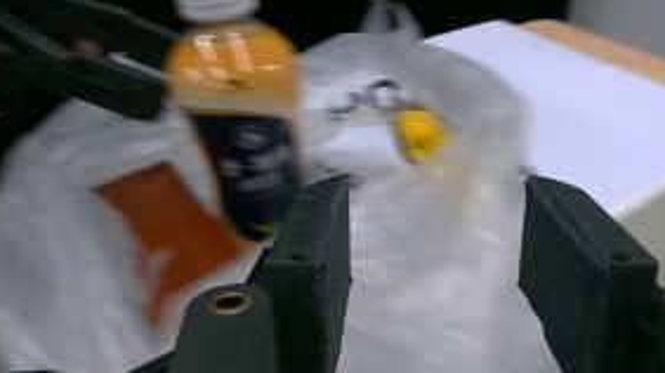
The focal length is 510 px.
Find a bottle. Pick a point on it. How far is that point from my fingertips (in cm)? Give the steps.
Where the fingertips would meet: at (435, 223), depth ≈ 11.2 cm
Bottle: at (232, 67), depth ≈ 21.7 cm
Forward = object depth - fingertip depth = 21.7 - 11.2 = 10.5 cm
Right of the fingertips ≈ -7.8 cm
Down from the fingertips ≈ -5.8 cm
Total distance = √(forward² + right² + down²) = √(10.5² + (-7.8)² + (-5.8)²) = 14.3 cm
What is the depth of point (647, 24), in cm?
148.2
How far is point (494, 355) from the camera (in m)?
0.241
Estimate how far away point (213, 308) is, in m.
0.066
